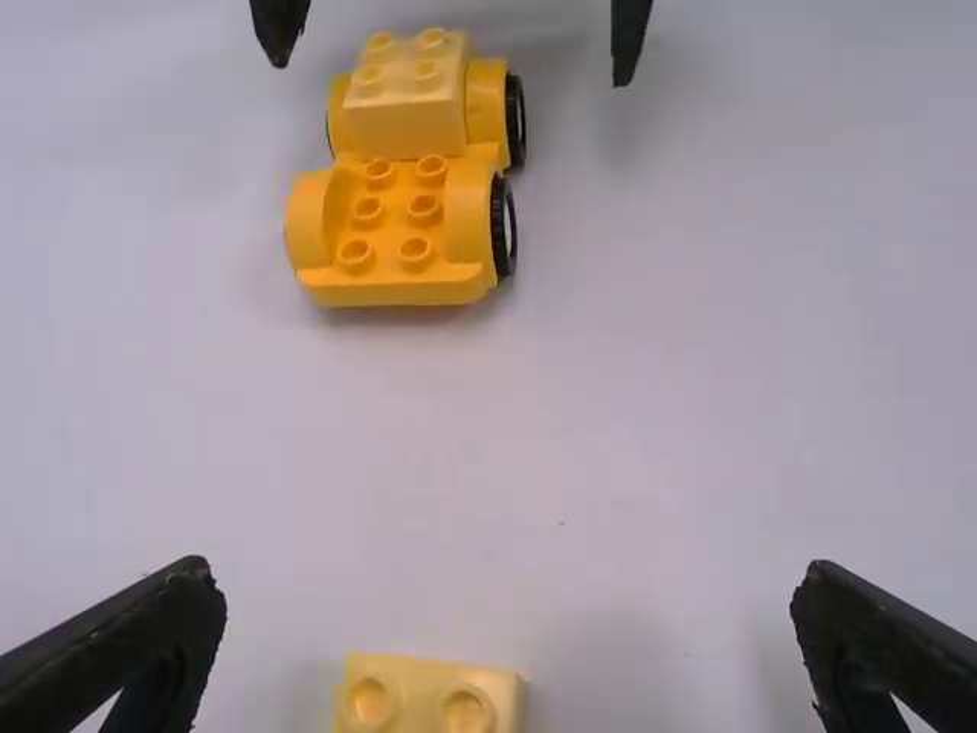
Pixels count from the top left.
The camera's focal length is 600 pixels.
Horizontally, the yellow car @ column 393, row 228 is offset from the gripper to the left.
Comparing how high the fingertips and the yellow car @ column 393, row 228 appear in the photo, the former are lower.
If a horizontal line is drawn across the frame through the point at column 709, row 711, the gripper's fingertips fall above it.
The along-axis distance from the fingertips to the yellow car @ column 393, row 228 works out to 0.094 metres.
